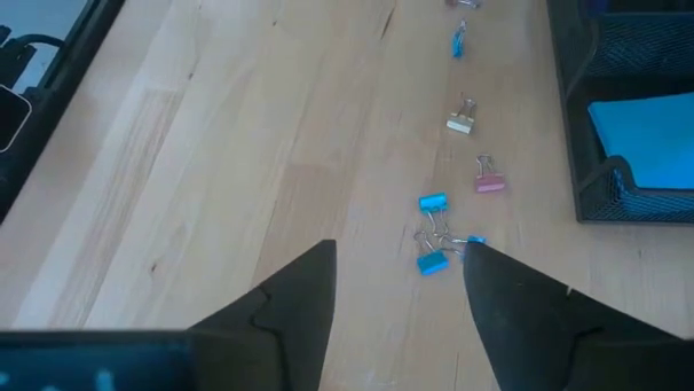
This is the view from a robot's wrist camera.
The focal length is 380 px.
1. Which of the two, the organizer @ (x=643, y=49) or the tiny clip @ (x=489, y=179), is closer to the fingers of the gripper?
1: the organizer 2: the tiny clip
2
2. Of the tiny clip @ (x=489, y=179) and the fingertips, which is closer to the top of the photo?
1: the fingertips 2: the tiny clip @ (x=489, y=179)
2
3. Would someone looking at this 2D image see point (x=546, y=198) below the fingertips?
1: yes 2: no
2
